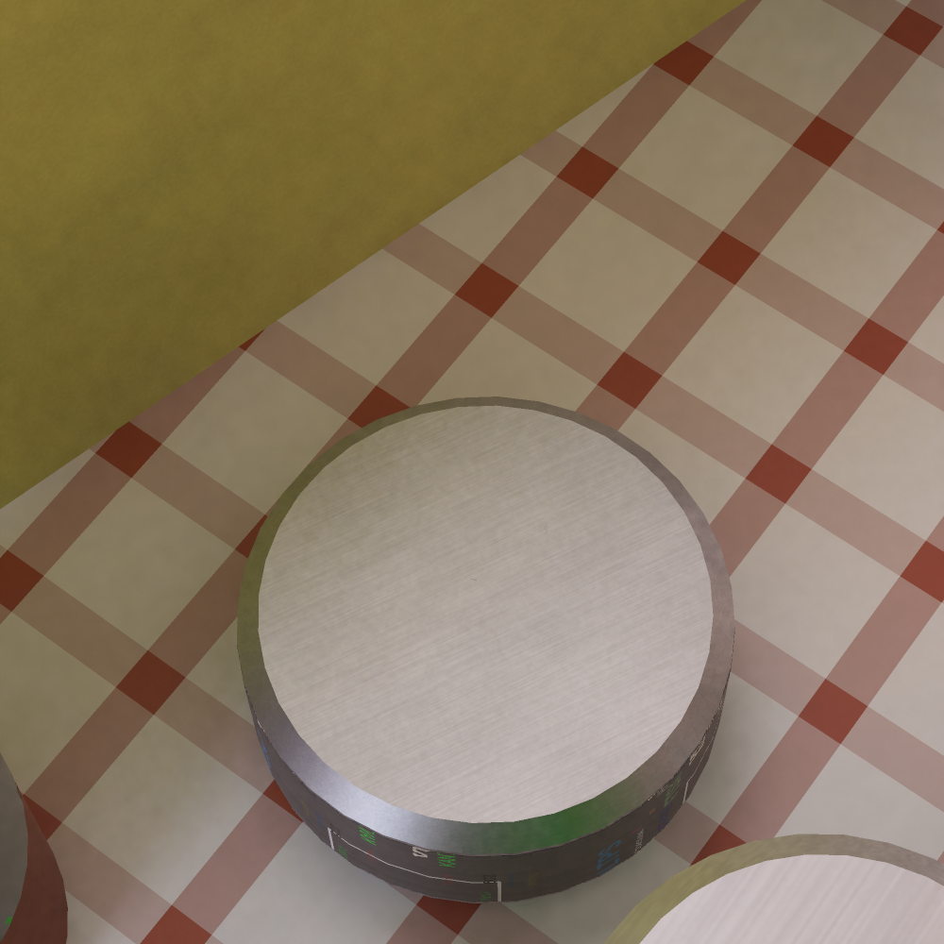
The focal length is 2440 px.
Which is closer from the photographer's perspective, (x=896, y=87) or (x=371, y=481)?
(x=371, y=481)

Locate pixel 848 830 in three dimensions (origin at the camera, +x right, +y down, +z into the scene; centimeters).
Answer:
(6.6, 6.3, 43.0)

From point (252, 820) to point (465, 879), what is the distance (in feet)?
0.15

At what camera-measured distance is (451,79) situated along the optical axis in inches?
17.92

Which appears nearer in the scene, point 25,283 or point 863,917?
point 863,917

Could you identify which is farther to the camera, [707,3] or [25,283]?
[707,3]

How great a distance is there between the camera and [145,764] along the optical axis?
1.435 feet

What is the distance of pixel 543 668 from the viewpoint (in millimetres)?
407

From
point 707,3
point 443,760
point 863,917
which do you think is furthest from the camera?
point 707,3

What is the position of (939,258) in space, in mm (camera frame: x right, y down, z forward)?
(93, -42, 483)

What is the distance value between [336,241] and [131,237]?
0.06 meters

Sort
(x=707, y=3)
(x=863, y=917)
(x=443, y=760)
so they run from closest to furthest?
1. (x=863, y=917)
2. (x=443, y=760)
3. (x=707, y=3)

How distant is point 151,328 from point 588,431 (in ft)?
0.28

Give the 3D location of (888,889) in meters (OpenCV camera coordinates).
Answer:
(0.051, 0.051, 0.299)

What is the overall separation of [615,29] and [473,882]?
175mm

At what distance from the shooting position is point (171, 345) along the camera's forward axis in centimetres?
45.9

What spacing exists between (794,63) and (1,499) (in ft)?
0.61

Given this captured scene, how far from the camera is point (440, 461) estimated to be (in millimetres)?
425

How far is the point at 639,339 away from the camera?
476 mm

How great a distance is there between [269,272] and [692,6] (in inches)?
4.22

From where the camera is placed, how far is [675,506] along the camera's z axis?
0.42 metres

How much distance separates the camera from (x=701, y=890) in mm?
300

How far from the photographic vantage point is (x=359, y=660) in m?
0.41
